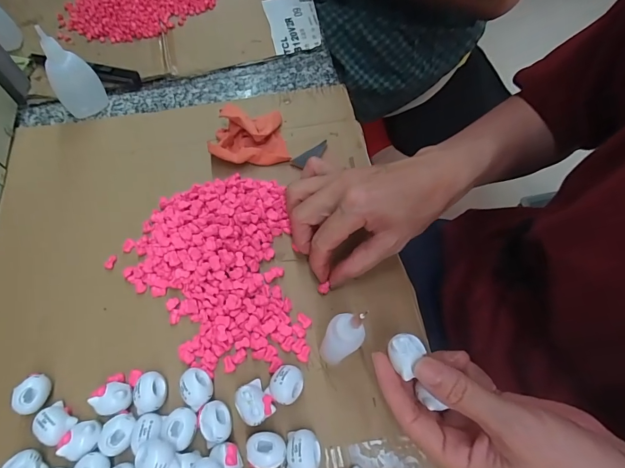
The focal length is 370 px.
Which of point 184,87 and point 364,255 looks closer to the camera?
point 364,255

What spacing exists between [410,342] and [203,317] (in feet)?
0.49

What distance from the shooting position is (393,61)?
560mm

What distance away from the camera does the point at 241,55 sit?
1.402 ft

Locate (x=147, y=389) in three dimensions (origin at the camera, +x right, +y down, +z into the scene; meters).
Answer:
(-0.115, 0.108, 0.242)

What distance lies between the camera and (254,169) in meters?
0.34

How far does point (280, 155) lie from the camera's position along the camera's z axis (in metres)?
0.34

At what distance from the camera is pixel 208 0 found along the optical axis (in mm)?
457

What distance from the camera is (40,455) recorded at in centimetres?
22.9

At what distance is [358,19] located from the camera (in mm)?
531

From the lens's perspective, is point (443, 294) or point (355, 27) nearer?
point (443, 294)

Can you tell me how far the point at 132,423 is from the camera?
0.24 m

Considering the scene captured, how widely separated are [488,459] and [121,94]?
1.506ft

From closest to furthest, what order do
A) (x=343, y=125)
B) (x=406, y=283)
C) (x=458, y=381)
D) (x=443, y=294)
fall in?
1. (x=458, y=381)
2. (x=406, y=283)
3. (x=343, y=125)
4. (x=443, y=294)

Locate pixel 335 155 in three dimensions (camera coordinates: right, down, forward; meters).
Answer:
(0.021, -0.075, 0.357)

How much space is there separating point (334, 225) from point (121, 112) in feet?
0.94

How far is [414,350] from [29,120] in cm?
44.1

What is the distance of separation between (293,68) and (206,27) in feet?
0.41

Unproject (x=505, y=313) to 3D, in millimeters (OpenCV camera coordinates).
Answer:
(183, 77, 372)

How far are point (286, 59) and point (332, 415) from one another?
377 mm

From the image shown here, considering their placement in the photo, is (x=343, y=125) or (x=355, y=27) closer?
(x=343, y=125)

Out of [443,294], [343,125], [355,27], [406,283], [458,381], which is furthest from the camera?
[355,27]

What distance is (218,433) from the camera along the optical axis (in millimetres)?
233
